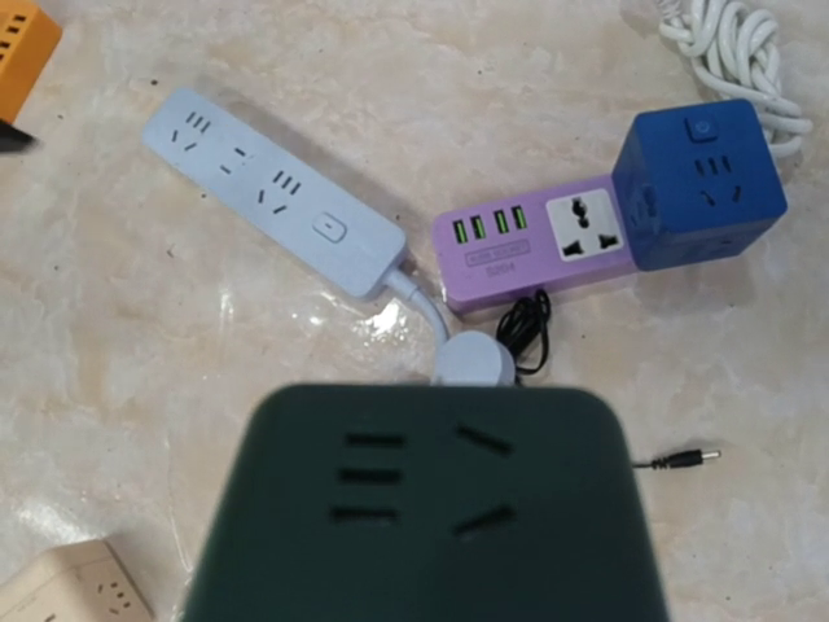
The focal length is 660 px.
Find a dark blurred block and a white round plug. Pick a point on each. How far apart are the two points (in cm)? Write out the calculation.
Dark blurred block: at (428, 506), depth ≈ 7.5 cm
White round plug: at (473, 362), depth ≈ 30.6 cm
Difference across the image ≈ 2.8 cm
Depth difference = 30.6 - 7.5 = 23.1 cm
Total distance = sqrt(difference across the image^2 + depth difference^2) = sqrt(2.8^2 + 23.1^2) = 23.3 cm
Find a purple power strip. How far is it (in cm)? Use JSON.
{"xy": [539, 248], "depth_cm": 33.1}
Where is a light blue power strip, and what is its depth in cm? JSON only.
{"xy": [266, 188], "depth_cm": 35.4}
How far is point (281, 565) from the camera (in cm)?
6.9
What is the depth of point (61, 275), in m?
0.386
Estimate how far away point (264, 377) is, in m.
0.360
